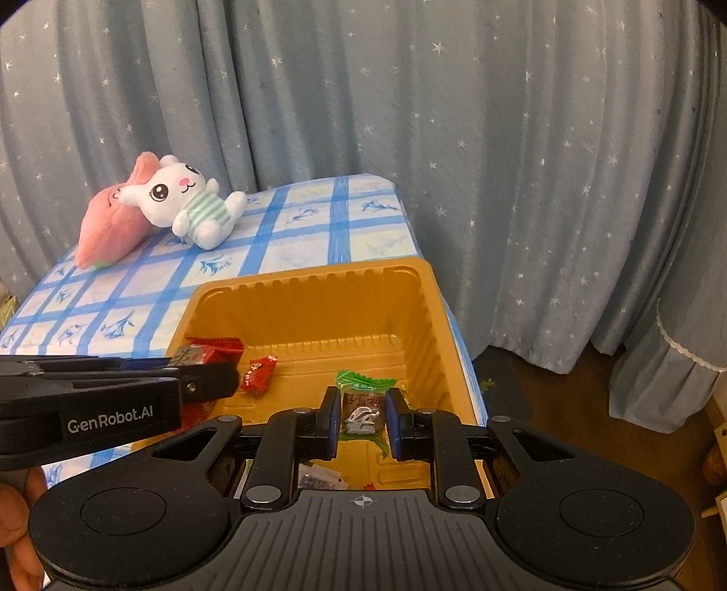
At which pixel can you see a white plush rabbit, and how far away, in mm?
[191, 205], 432 mm

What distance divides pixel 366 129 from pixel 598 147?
1.876 ft

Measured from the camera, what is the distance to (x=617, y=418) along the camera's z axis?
3.047 feet

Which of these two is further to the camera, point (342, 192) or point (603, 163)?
point (603, 163)

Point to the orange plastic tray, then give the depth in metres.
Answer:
[314, 318], 0.305 metres

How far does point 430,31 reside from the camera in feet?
1.549

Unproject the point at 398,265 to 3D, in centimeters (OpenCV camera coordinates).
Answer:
(3.1, -4.2, 28.6)

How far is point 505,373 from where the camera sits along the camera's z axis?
1.141 m

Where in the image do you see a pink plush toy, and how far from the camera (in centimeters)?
(112, 227), 44.1 centimeters

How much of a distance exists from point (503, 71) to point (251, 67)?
522 millimetres

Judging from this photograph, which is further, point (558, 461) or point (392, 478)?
point (392, 478)

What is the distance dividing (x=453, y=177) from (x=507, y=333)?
651 mm

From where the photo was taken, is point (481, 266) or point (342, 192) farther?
point (481, 266)

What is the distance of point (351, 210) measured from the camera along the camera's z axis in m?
0.514

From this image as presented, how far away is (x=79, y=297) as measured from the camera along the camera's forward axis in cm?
43.7

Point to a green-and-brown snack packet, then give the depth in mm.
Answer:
[362, 409], 134 mm

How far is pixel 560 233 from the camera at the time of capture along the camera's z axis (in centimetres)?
81.2

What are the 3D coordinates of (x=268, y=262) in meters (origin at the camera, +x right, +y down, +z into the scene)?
(-0.122, -0.067, 0.426)

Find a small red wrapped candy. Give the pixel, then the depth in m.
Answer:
(258,375), 0.270 m

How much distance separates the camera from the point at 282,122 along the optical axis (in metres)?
0.567

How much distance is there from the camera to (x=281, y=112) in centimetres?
54.9

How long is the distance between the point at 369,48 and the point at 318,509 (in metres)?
0.722
